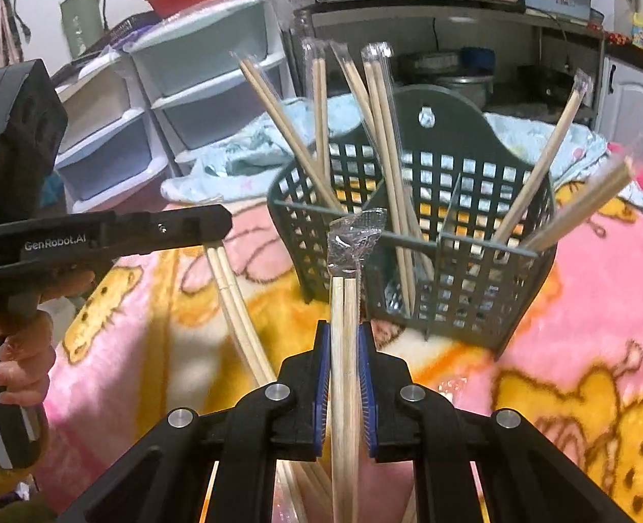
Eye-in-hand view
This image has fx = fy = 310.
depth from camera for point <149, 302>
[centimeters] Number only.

31.4

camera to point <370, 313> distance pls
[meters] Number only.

0.241

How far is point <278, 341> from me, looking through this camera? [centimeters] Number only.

25.1

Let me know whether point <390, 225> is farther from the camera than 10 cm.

yes

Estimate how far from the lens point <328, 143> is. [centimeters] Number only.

22.8

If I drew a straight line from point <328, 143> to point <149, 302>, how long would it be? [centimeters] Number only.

25.7

